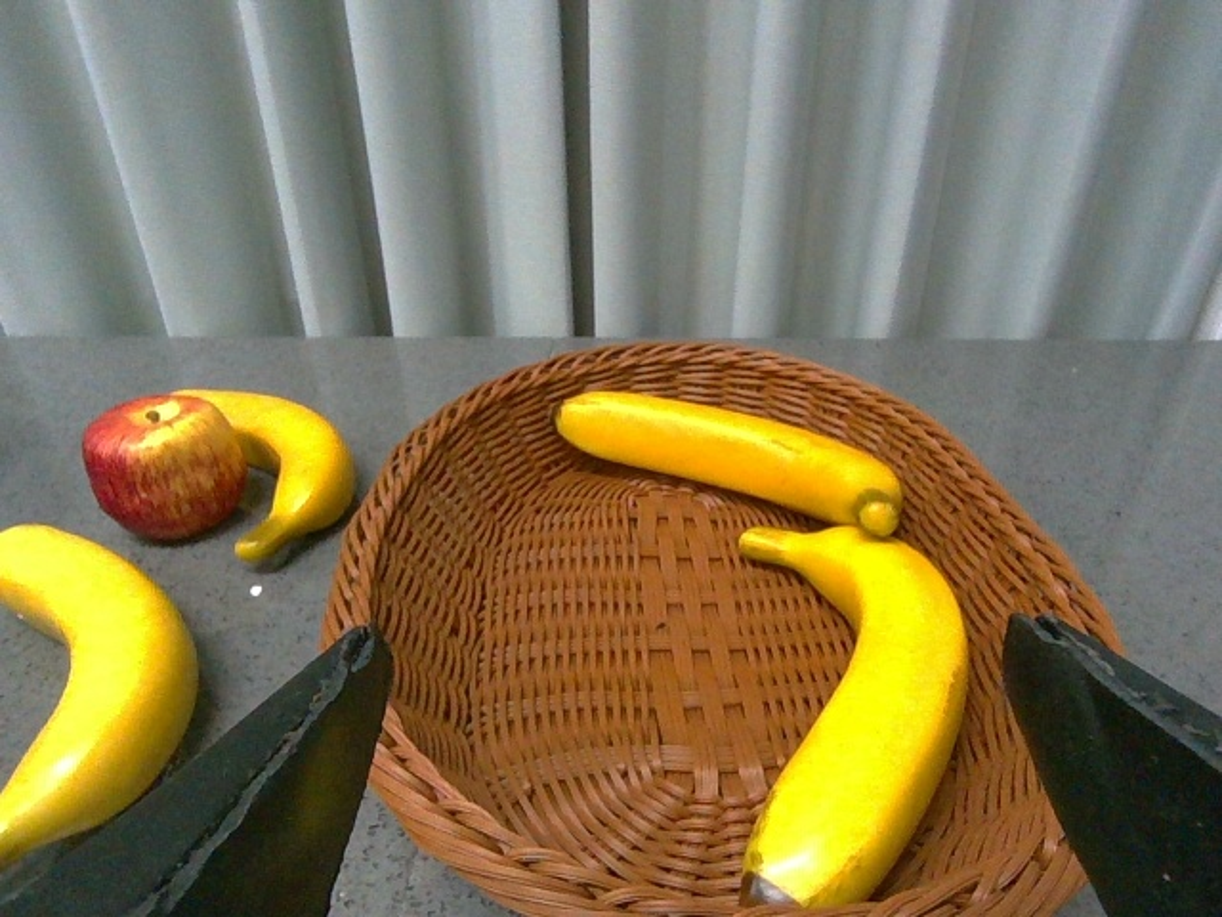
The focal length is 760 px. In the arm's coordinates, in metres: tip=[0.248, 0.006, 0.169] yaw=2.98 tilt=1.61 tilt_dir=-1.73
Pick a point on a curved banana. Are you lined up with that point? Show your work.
Curved banana: at (121, 717)
Where the gripper would land if lowered straight down: below the picture
Error right in the picture ≈ -0.173 m
Error up in the picture ≈ 0.104 m
Picture right, in the arm's axes = (cos(yaw), sin(yaw)) = (cos(2.98), sin(2.98)) = (-0.987, 0.161)
Picture up, in the arm's axes = (-sin(yaw), cos(yaw)) = (-0.161, -0.987)
Move = error right × picture right + error up × picture up = -0.173 × (-0.987, 0.161) + 0.104 × (-0.161, -0.987) = (0.154, -0.131) m
Goal = tip + move = (0.248, 0.006) + (0.154, -0.131) = (0.402, -0.125) m
Distance to move = √(0.154² + (-0.131)²) = 0.202 m
Lined up (within 0.02 m)? 0.202 ≥ 0.02, so no
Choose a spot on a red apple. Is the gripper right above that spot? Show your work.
Red apple: at (163, 453)
Where the gripper would land if lowered straight down: below the picture
Error right in the picture ≈ -0.227 m
Error up in the picture ≈ 0.247 m
Picture right, in the arm's axes = (cos(yaw), sin(yaw)) = (cos(2.98), sin(2.98)) = (-0.987, 0.161)
Picture up, in the arm's axes = (-sin(yaw), cos(yaw)) = (-0.161, -0.987)
Move = error right × picture right + error up × picture up = -0.227 × (-0.987, 0.161) + 0.247 × (-0.161, -0.987) = (0.184, -0.280) m
Goal = tip + move = (0.248, 0.006) + (0.184, -0.280) = (0.432, -0.274) m
Distance to move = √(0.184² + (-0.280)²) = 0.335 m
Lined up (within 0.02 m)? 0.335 ≥ 0.02, so no
